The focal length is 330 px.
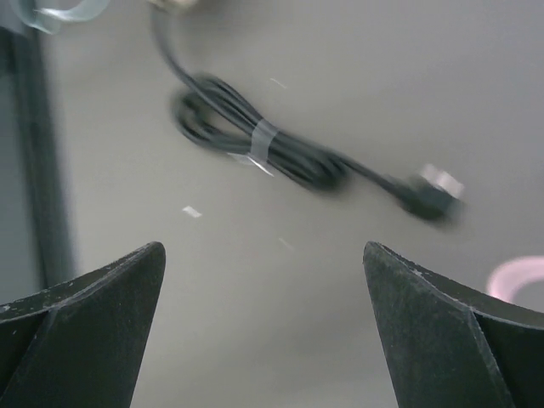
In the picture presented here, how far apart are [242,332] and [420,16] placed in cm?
32.3

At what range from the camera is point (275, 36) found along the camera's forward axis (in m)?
0.320

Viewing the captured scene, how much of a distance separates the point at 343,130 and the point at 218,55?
5.71 inches

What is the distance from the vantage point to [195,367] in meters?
0.280

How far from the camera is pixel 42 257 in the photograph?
31.9 centimetres

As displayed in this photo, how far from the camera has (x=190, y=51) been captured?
1.089 ft

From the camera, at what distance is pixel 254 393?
10.59 inches

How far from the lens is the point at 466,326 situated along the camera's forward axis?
0.075 metres

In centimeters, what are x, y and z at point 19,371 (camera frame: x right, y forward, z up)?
(-5.0, 6.5, -3.2)

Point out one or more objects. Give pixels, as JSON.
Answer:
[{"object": "black cord", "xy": [263, 153]}]

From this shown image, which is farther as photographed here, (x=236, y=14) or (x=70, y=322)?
(x=236, y=14)

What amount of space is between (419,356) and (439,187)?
8.23 inches

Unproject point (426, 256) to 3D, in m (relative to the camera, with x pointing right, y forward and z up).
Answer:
(0.124, 0.266, -0.040)

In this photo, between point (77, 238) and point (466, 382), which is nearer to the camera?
point (466, 382)

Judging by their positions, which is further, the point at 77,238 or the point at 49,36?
the point at 49,36

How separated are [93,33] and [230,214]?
0.836 ft

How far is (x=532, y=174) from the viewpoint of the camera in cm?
26.4

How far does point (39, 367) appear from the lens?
0.229 feet
